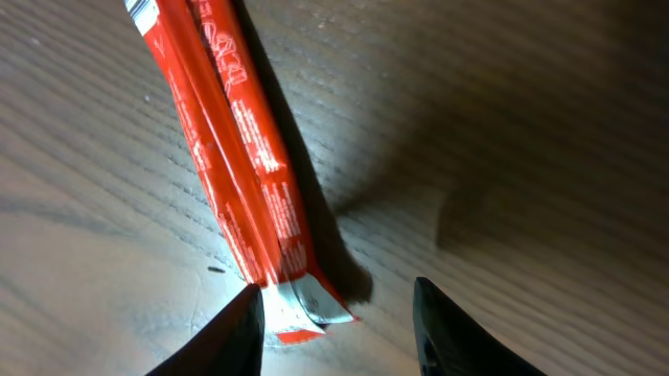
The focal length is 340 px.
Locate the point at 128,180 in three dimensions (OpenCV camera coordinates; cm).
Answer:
(-7.6, -0.2, 12.5)

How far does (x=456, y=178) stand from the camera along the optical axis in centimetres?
10.1

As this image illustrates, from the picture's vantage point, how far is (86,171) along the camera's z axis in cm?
12.8

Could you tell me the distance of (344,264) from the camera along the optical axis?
0.119 meters

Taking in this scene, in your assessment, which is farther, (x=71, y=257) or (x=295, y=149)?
(x=71, y=257)

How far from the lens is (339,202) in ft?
0.366

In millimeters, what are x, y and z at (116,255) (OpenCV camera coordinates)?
(-89, 29, 140)

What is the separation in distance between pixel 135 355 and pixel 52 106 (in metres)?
0.116

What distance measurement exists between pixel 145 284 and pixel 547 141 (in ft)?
0.511

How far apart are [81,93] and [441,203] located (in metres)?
0.128

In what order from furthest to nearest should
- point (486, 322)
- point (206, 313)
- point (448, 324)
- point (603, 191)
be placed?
point (206, 313) → point (486, 322) → point (603, 191) → point (448, 324)

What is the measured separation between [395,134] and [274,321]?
75 mm

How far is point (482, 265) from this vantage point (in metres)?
0.109

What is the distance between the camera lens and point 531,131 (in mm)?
93

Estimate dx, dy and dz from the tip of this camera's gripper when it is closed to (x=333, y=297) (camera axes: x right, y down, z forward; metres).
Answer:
(0.001, 0.003, 0.020)

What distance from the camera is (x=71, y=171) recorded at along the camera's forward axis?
0.129 metres

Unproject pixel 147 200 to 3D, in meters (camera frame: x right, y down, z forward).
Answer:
(-0.069, 0.005, 0.127)

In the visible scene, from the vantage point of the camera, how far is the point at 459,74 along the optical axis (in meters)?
0.092

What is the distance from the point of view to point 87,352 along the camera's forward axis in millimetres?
166

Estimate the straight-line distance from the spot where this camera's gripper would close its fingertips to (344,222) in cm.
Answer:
3.0

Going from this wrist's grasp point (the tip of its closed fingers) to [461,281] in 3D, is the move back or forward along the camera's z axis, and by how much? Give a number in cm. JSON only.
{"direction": "forward", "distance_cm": 1.8}

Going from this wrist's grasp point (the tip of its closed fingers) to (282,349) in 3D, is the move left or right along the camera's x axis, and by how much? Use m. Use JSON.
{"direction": "left", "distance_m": 0.020}

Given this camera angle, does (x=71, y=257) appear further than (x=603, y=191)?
Yes

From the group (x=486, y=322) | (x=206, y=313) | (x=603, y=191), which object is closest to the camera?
(x=603, y=191)

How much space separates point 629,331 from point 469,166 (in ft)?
0.247

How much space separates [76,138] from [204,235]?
0.059m

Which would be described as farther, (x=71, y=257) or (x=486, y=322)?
(x=71, y=257)
